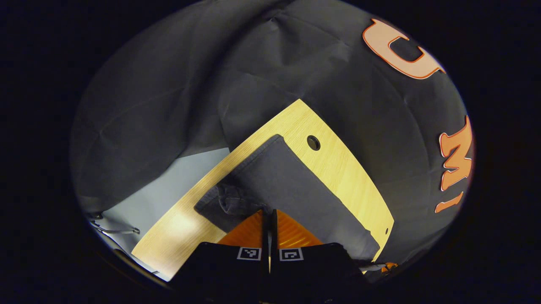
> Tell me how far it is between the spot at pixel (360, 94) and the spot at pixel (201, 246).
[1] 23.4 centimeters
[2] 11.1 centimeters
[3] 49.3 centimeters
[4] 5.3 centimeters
3
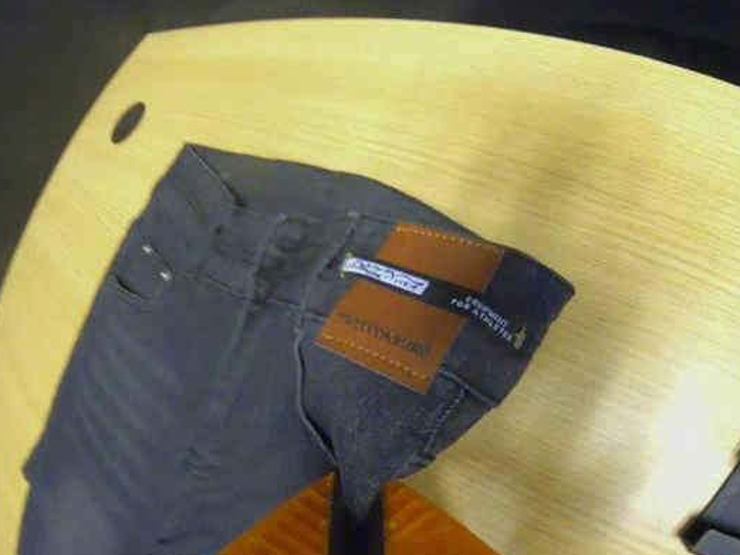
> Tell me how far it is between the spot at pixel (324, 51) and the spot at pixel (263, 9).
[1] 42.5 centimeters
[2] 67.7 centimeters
1
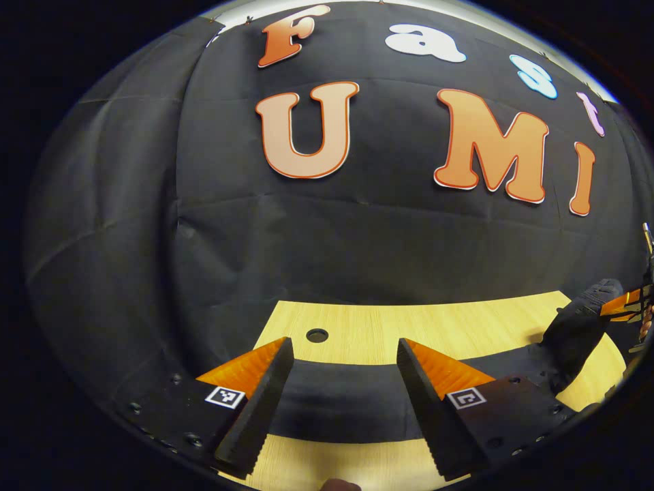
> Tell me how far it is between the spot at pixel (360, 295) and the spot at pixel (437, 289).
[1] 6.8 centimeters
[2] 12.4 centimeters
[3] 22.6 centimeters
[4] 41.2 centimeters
3
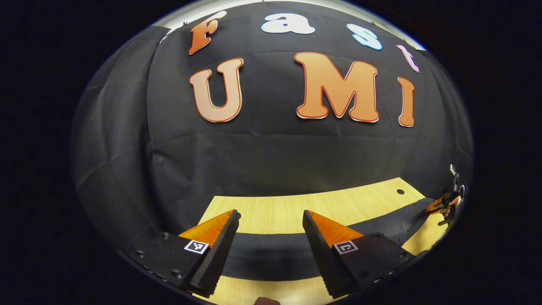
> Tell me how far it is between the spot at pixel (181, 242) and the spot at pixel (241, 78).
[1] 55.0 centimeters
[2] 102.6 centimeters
1
